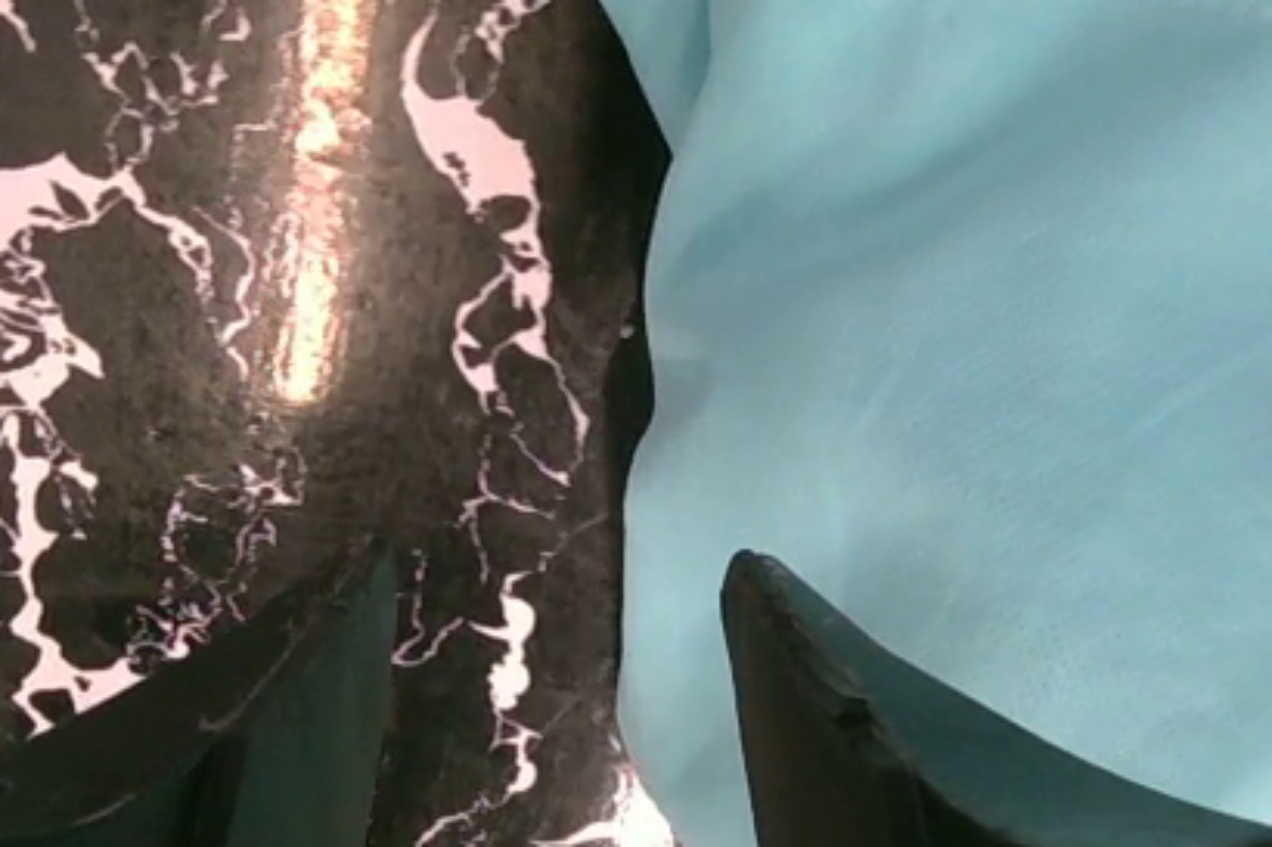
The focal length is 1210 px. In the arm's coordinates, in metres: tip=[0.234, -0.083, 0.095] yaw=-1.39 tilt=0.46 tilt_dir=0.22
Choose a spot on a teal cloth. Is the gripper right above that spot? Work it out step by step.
Teal cloth: at (1090, 23)
Spot straight below the gripper: (576, 342)
Error right in the image ≈ 0.073 m
Error up in the image ≈ 0.062 m
Image right, in the arm's axes = (cos(yaw), sin(yaw)) = (cos(-1.39), sin(-1.39)) = (0.180, -0.984)
Image up, in the arm's axes = (-sin(yaw), cos(yaw)) = (0.984, 0.180)
Move = error right × image right + error up × image up = 0.073 × (0.180, -0.984) + 0.062 × (0.984, 0.180) = (0.074, -0.061) m
New position = tip + move = (0.234, -0.083) + (0.074, -0.061) = (0.308, -0.144) m
Distance to move = √(0.074² + (-0.061)²) = 0.096 m
Lined up (within 0.02 m)? 0.096 ≥ 0.02, so no
